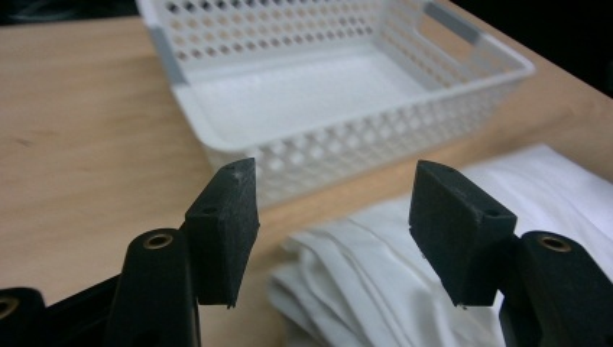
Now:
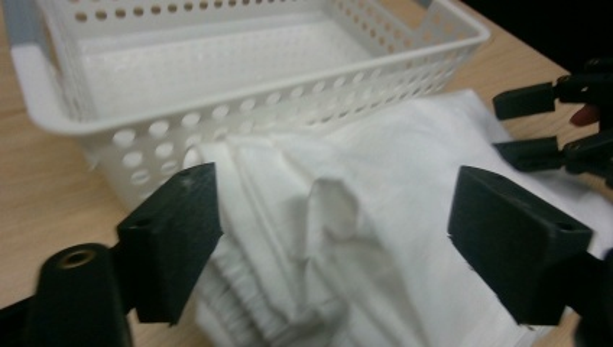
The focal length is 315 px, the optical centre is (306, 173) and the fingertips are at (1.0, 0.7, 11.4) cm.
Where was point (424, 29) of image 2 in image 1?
[471, 62]
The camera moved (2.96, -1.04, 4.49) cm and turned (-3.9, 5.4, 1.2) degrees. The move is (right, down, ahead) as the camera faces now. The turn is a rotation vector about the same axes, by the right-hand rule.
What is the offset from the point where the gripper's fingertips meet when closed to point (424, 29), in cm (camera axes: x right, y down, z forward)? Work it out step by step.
Same point in image 1: (471, 62)
Lens distortion: small, but the shift is too small to rely on once the turn is undone
Depth ~ 28.3 cm
Right of the camera ~ 10.7 cm
Down from the camera ~ -13.1 cm
Offset = (right, down, depth) - fingertips = (10.7, -13.1, 28.3) - (1.0, 0.7, 11.4) = (9.7, -13.8, 16.9) cm
Between the fingers? no
